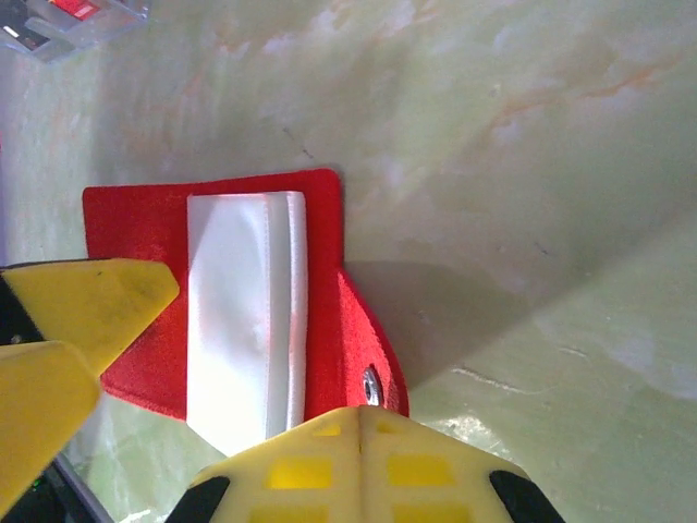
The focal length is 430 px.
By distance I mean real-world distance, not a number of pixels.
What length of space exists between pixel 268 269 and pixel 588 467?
0.316ft

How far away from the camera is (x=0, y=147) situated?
1.639ft

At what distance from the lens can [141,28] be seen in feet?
0.717

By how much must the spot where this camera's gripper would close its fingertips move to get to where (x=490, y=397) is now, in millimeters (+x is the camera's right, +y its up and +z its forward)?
(30, 5, 4)

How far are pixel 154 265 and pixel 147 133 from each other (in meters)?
0.082

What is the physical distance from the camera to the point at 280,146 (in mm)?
145

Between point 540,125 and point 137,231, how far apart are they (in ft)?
0.613

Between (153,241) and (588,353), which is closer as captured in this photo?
(588,353)

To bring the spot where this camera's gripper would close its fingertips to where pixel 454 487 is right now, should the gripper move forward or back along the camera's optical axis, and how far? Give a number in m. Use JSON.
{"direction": "back", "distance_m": 0.032}

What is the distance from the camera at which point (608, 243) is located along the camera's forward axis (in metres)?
0.080

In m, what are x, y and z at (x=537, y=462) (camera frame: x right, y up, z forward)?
(0.040, -0.043, 0.091)

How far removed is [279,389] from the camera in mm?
135

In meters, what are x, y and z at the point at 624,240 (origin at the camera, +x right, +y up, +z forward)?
(0.051, 0.004, 0.078)

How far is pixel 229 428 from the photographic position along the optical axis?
15.2 cm

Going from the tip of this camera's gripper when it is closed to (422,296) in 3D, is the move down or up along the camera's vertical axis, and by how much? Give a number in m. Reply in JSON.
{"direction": "up", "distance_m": 0.028}

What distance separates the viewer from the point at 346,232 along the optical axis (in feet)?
0.413

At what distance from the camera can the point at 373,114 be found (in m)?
0.118

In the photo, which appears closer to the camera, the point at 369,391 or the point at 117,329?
the point at 369,391

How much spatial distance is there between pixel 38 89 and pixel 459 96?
41.8 centimetres

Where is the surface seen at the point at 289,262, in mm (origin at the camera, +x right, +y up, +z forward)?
(-19, 0, 132)

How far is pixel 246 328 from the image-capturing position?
14.3 centimetres

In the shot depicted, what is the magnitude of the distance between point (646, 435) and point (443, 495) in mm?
45

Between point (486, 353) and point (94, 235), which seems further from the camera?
point (94, 235)

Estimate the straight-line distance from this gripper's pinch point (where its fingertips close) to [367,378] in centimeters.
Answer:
2.3

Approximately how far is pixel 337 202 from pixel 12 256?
52.2cm

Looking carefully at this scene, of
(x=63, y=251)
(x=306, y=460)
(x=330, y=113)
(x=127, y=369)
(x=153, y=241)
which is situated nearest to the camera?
(x=306, y=460)

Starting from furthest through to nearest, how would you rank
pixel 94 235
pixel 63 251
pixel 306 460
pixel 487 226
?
pixel 63 251 → pixel 94 235 → pixel 487 226 → pixel 306 460
